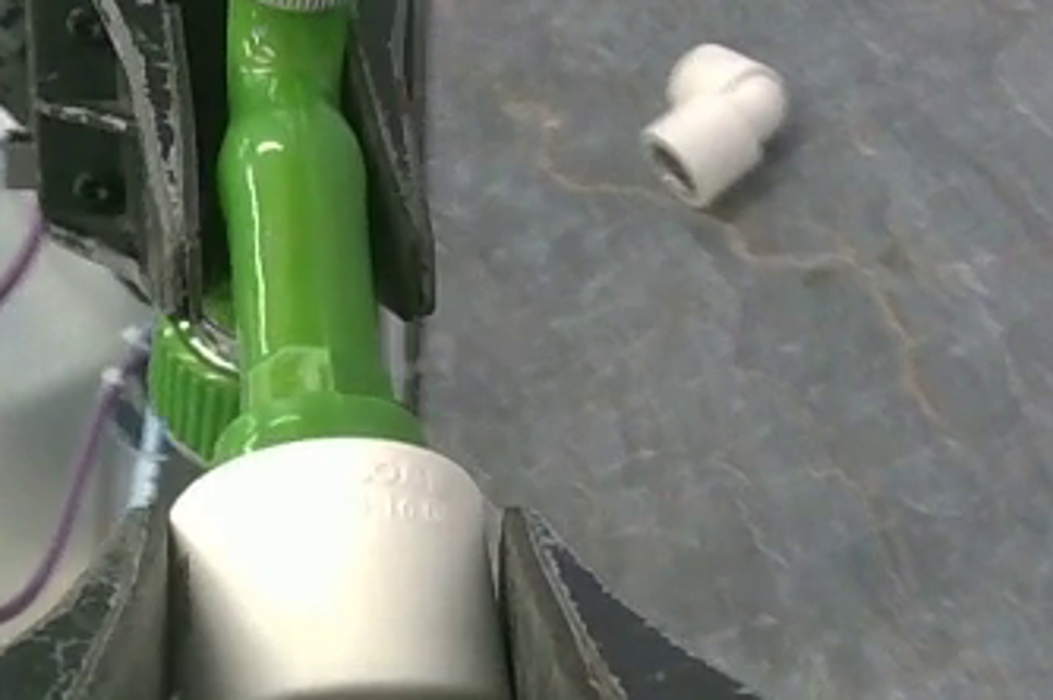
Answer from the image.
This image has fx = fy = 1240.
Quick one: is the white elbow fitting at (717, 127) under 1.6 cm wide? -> no
